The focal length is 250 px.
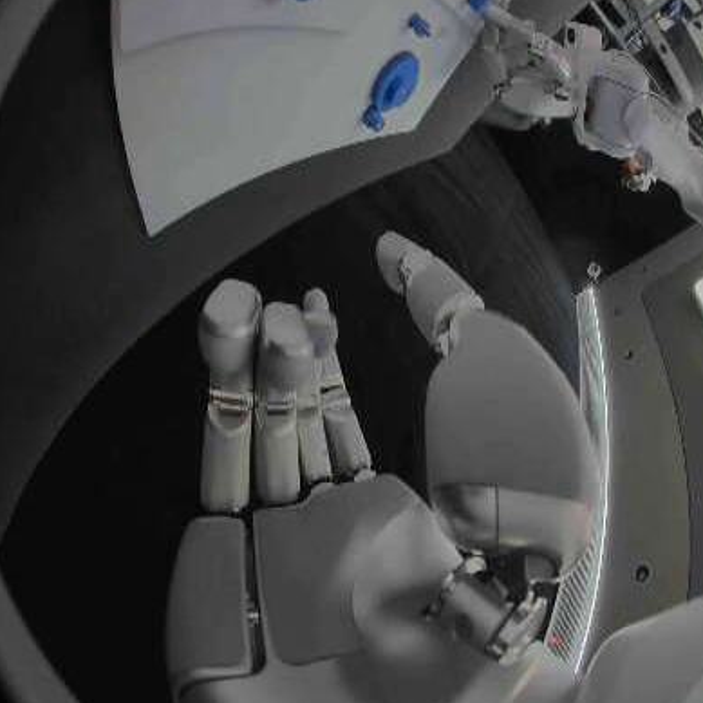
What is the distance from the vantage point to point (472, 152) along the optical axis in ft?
5.58

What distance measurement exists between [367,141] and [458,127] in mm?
419

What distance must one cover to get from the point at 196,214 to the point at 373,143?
26.5 centimetres

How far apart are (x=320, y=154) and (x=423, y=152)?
0.39 m

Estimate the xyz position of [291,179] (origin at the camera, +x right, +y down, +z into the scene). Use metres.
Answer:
(-0.071, -0.156, 0.250)

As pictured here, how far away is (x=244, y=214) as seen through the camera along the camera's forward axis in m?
0.23

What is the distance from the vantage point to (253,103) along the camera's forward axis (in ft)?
0.40

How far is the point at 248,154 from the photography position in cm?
15.9

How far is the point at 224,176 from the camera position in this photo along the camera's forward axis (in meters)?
0.16

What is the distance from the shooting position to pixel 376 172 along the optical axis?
41.0cm

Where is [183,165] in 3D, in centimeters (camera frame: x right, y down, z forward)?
(-11.1, -9.3, 12.0)

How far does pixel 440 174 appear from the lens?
54.82 inches

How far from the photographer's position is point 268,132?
0.15 metres

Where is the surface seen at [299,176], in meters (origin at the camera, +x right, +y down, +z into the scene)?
(-0.064, -0.163, 0.254)

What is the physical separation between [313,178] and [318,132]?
0.286 ft

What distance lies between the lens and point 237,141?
14.0 cm
